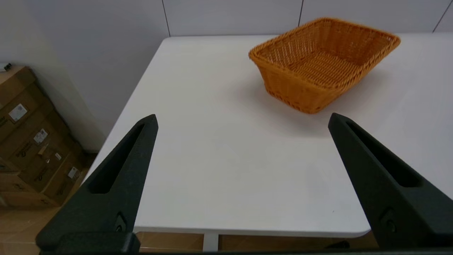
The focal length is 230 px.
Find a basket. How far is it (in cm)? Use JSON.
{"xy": [315, 60], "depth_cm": 58.2}
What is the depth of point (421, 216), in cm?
6.5
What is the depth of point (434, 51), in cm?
62.1
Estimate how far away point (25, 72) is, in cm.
91.5
